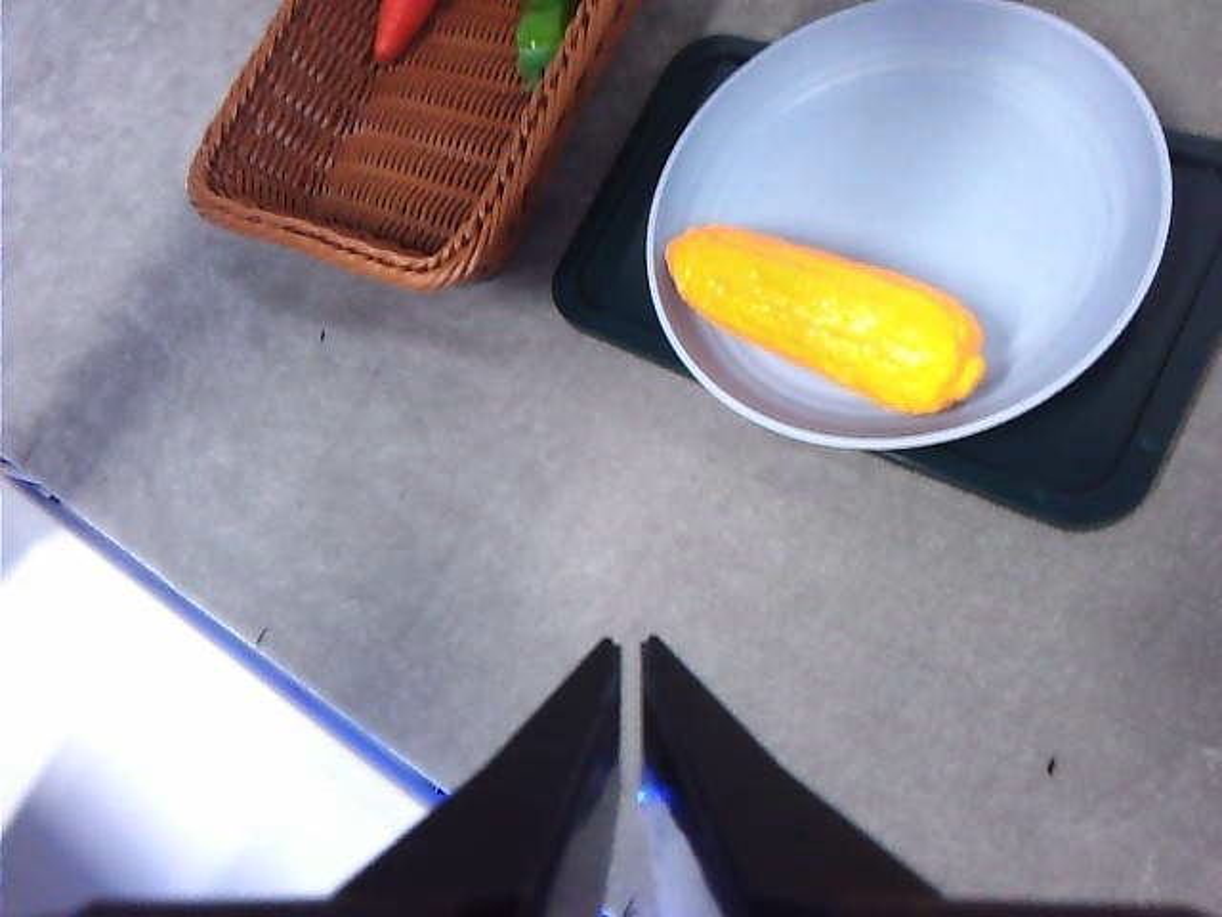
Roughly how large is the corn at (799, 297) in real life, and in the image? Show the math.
Physical span ≈ 13.3 cm
Edges: (672, 241), (979, 378)
Apparent span = √((979 - 672)² + (378 - 241)²) = 336 px
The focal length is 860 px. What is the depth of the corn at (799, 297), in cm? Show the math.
Depth = focal length × physical span / apparent span = 860 × 13.3 / 336 = 34.0 cm
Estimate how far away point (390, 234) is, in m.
0.451
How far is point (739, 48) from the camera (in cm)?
42.2
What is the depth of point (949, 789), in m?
0.303
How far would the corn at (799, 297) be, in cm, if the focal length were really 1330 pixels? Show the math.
Depth = focal length × physical span / apparent span = 1330 × 13.3 / 336 = 52.6 cm
